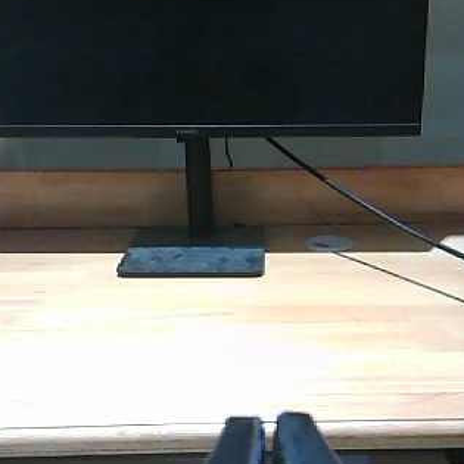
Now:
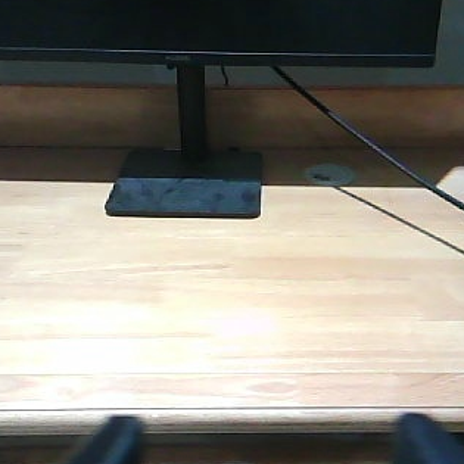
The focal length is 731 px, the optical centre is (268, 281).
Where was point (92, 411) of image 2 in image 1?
[102, 428]
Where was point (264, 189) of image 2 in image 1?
[267, 255]
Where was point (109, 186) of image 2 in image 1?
[121, 255]
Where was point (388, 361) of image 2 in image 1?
[390, 384]
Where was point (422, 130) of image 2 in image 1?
[415, 205]
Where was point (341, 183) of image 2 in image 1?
[340, 249]
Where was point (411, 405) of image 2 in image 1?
[412, 418]
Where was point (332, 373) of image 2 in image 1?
[335, 394]
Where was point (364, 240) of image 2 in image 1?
[364, 292]
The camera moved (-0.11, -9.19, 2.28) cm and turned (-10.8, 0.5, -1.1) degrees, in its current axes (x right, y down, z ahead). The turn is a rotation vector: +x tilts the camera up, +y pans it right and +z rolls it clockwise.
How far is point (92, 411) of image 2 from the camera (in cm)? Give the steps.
Same point in image 1: (102, 428)
Lens distortion: small
Corrected for the turn = (102, 428) rotated by (10.8, -0.5, 1.1) degrees = (97, 285)
Shift in y = 285 − 411 = -126 px
Pixels from centre = 285 − 281 = 4 px
Depth = (focal length × move down − pixels from centre × move ahead) / shift = (731 × (-9.19) − 4 × 2.28) / (-126) = (-6717.89 − 9.12) / (-126) = -6727.01 / (-126) = 53.4 cm
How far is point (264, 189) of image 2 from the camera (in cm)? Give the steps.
Same point in image 1: (267, 255)
Lens distortion: small
Corrected for the turn = (267, 255) rotated by (10.8, -0.5, 1.1) degrees = (262, 114)
Shift in y = 114 − 189 = -75 px
Pixels from centre = 114 − 281 = -167 px
Depth = (focal length × move down − pixels from centre × move ahead) / shift = (731 × (-9.19) − (-167) × 2.28) / (-75) = (-6717.89 − (-380.76)) / (-75) = -6337.13 / (-75) = 84.5 cm
